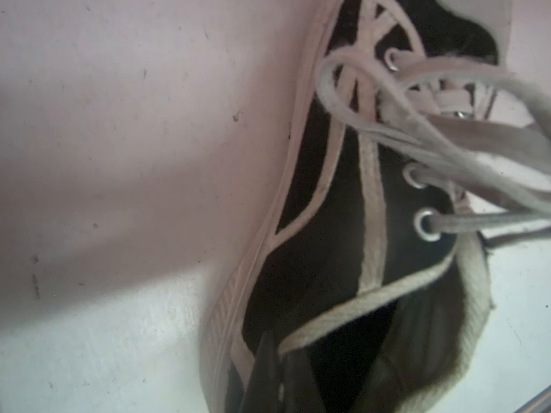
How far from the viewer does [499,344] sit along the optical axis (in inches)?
9.29

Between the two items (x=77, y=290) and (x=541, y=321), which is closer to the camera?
(x=77, y=290)

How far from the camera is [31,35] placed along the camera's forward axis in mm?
111

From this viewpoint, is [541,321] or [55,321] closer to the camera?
[55,321]

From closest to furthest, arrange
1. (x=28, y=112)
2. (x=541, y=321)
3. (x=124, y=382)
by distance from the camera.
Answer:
(x=28, y=112)
(x=124, y=382)
(x=541, y=321)

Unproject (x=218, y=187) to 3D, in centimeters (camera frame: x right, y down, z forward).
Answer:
(-2.8, -0.9, 14.3)

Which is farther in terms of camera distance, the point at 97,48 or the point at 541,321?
the point at 541,321

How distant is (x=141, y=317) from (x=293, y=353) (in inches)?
3.51

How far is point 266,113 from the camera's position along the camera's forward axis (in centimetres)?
14.4

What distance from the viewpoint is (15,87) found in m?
0.11

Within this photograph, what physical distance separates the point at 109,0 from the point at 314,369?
0.15 metres

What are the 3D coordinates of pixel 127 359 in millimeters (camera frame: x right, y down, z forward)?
(-70, 67, 144)

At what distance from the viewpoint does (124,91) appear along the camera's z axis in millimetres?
123

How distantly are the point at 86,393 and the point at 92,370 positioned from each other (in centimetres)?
1.0

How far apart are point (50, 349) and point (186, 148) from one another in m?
0.10

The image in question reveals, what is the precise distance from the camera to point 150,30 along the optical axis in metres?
0.12

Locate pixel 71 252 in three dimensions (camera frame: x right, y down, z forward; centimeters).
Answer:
(-8.8, 1.8, 12.8)

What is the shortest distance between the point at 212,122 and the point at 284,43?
0.05m

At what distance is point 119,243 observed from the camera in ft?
0.44

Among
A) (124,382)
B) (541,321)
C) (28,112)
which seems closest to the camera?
(28,112)

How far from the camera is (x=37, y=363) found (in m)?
0.13

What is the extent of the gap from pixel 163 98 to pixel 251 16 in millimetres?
55

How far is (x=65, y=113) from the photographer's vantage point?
0.12 meters
